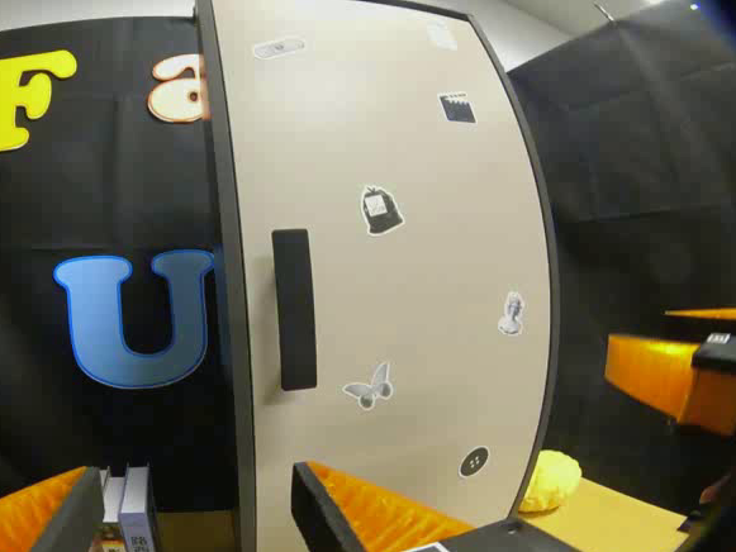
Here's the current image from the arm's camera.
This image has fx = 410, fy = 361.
Query: So how far away from us is the spot at pixel <354, 160> in this picture? Give it in inches. Roughly is fine.
Result: approx. 15 inches
Query: So how far away from us is the spot at pixel <398, 376> in this picture? Give it in inches. Roughly is fine.
Result: approx. 15 inches
Query: So how far away from us is the spot at pixel <465, 223> in this picture? Give it in inches. Roughly is fine.
Result: approx. 17 inches
Query: So how far away from us is the spot at pixel <101, 103> in this picture? Give it in inches. Roughly is fine.
Result: approx. 26 inches
Query: So how far away from us is the spot at pixel <485, 84> in this picture? Give it in inches. Roughly is fine.
Result: approx. 18 inches
Query: So how far away from us is the spot at pixel <350, 386> in this picture? Give it in inches. Roughly is fine.
Result: approx. 14 inches
Query: How far away from the viewer does the spot at pixel <142, 34> sit? Give it in inches. Roughly is fine.
Result: approx. 29 inches
Query: Please compute the straight-line distance between the spot at pixel <142, 34> and the spot at pixel <465, 223>. Give it in inches. Roughly is fine.
Result: approx. 36 inches
